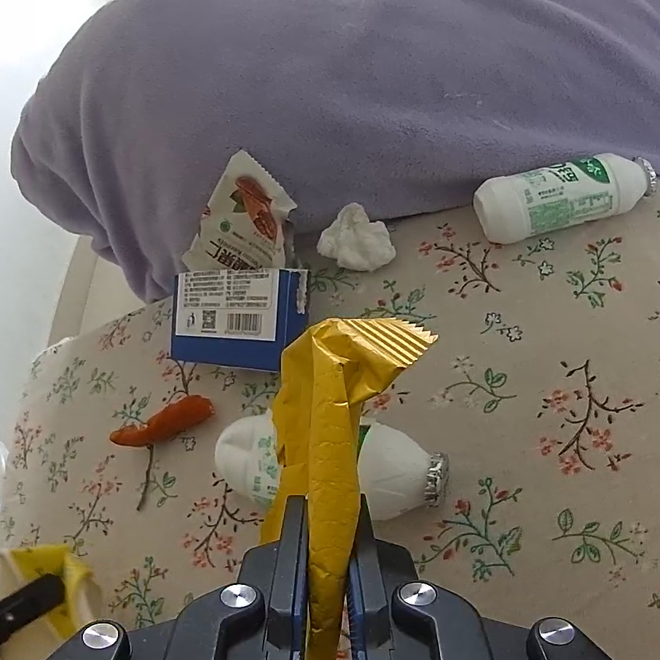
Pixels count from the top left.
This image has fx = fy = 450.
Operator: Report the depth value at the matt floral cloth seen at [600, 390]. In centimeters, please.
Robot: Roughly 18.9 cm from the viewpoint.
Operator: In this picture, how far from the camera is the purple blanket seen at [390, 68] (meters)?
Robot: Somewhere near 0.206 m.
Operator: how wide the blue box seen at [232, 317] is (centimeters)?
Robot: 5.6 cm, roughly.
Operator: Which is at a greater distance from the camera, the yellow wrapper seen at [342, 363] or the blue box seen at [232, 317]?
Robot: It's the blue box.
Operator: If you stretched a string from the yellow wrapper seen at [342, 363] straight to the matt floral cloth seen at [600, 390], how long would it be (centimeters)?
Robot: It comes to 15.6 cm.
